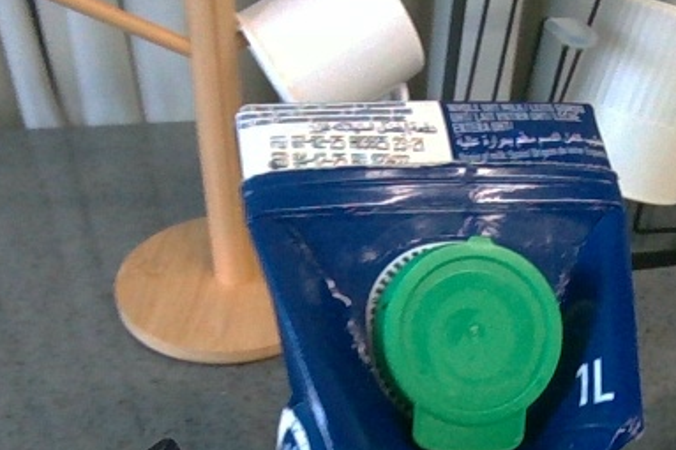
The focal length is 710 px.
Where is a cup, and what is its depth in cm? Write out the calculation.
Pixel: (332, 36)
Endpoints: (271, 82), (402, 6)
Span in pixels = √((402 − 271)² + (82 − 6)²) = 151 px
Actual span ≈ 6.8 cm
Depth = focal length × actual span / span in pixels = 710 × 6.8 / 151 = 32.0 cm
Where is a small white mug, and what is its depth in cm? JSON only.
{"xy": [659, 66], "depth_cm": 35.0}
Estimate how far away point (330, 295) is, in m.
0.11
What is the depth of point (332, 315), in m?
0.11
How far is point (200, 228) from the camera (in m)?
0.42
